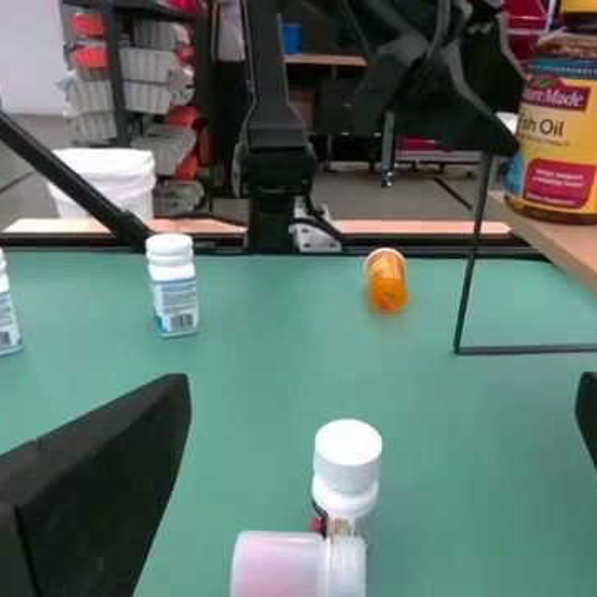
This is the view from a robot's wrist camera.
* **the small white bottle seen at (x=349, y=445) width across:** 3 cm
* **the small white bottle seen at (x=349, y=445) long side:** 6 cm
